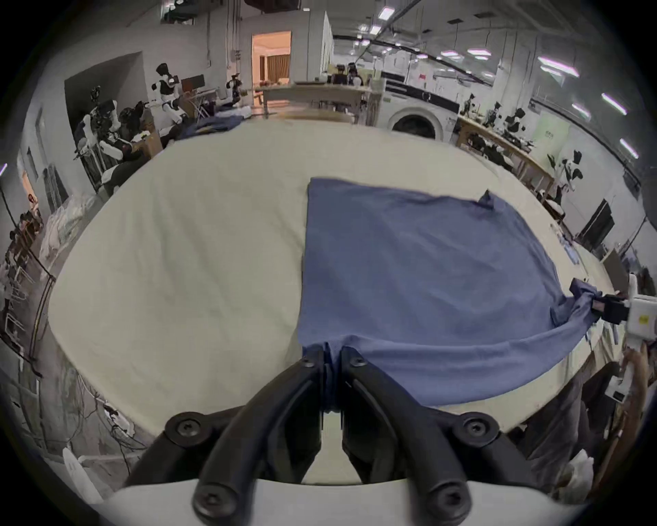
deeper of the point at x=221, y=229 and the point at x=208, y=151: The point at x=208, y=151.
the point at x=181, y=325 range from camera: 0.19 m.
Distance (the point at x=401, y=248, the point at x=221, y=229): 0.28 m.
